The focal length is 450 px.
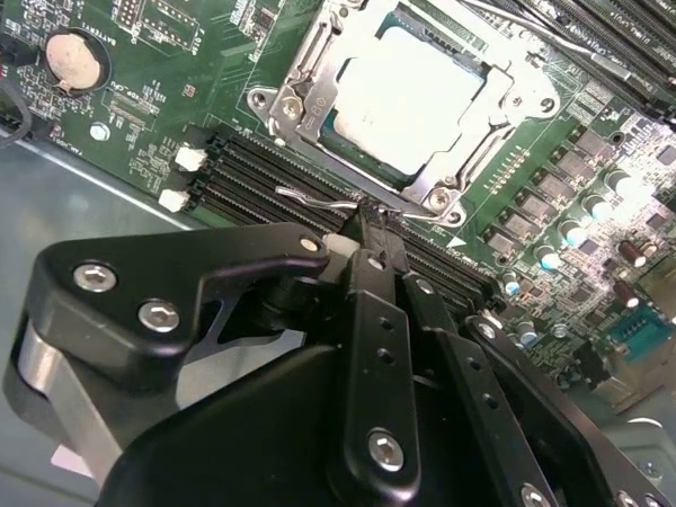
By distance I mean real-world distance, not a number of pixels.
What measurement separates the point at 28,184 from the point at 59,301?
0.14 meters

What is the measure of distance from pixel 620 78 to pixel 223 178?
6.10 inches

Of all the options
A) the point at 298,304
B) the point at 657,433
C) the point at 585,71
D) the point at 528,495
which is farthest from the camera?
the point at 657,433

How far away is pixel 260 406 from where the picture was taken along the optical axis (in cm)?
6.8

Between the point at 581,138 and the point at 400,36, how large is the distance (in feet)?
0.25

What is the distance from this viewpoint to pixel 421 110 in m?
0.16

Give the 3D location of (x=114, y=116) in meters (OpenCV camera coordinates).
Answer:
(-0.091, -0.056, 0.181)

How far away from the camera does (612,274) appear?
0.20 meters

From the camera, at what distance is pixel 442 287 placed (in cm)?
20.9

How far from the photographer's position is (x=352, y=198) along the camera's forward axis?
19.1 centimetres

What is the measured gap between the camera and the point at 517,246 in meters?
0.20

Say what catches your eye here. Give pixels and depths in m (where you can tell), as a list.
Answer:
- cpu cover (309, 83): 0.165 m
- thin wire locking lever (336, 204)

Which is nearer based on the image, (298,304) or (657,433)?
(298,304)

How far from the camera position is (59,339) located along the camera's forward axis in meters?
0.07

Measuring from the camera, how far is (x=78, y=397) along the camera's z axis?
66 mm

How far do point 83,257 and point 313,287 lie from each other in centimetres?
5.1

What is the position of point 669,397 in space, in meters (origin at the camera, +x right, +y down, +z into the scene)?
(0.144, 0.062, 0.190)

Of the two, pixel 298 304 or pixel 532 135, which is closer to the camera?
pixel 298 304
